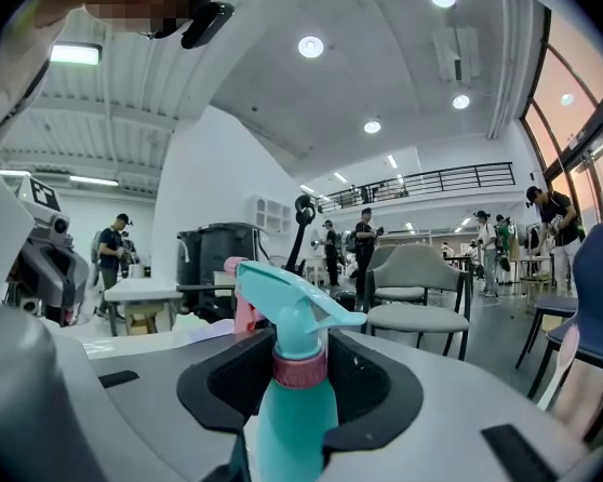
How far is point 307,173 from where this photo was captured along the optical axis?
291.96 inches

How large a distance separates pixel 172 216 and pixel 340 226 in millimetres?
6040

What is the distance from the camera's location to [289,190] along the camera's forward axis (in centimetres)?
403.3

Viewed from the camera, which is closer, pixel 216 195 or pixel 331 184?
pixel 216 195

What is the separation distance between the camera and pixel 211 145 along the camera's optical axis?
238.1cm

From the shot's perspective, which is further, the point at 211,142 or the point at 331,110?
the point at 331,110

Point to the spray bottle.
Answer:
(296,409)

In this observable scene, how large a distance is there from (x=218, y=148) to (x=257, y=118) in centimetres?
367.6

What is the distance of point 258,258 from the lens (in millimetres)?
1680

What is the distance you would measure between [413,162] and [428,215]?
9.341 feet

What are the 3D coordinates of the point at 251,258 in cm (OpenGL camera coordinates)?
(-50.0, -17.5, -157.1)

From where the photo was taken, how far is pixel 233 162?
2.778 m

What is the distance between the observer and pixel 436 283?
0.731 m

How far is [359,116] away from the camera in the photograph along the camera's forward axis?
15.328 ft

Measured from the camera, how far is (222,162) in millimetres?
2572

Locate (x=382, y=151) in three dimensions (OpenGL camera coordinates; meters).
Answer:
(3.057, 3.434, -5.510)

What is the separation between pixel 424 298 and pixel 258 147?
3881mm

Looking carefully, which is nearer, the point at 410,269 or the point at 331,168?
the point at 410,269
